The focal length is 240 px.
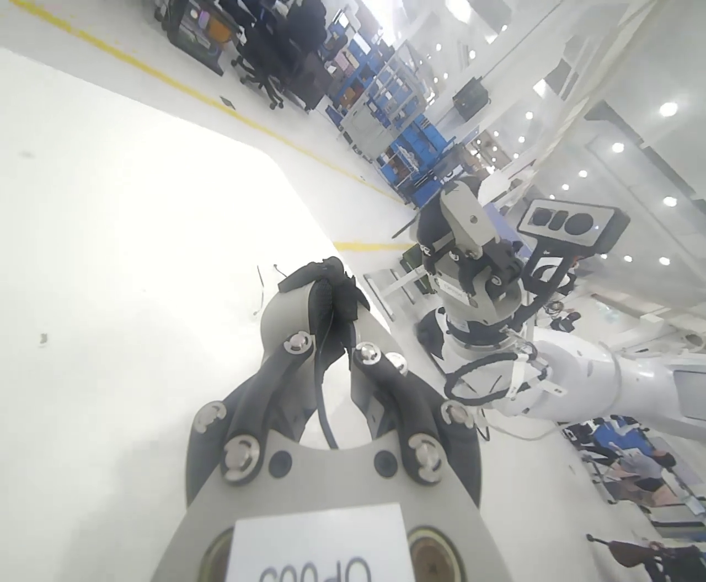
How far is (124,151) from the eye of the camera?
0.33 metres

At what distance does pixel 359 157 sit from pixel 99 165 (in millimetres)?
5399

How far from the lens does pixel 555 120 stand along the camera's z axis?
4734mm

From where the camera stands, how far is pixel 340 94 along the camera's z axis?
4854mm

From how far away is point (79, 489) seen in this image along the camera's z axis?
0.530 ft

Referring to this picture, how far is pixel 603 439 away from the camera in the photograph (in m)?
3.80

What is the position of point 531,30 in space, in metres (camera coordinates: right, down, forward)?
(2.979, -4.026, 3.817)

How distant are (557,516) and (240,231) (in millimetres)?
3991

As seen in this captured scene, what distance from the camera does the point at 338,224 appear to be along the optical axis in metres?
2.57

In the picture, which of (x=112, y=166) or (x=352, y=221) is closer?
(x=112, y=166)

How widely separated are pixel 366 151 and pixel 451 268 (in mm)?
5647

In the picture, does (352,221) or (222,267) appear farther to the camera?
(352,221)

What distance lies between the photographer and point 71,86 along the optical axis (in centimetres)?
33.0

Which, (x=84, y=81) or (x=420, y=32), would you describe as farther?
(x=420, y=32)

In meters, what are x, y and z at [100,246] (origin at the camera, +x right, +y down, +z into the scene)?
(-0.243, -0.043, 0.250)

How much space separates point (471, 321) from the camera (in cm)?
22.5

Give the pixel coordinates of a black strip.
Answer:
[321,402]

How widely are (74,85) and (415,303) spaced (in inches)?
107.59
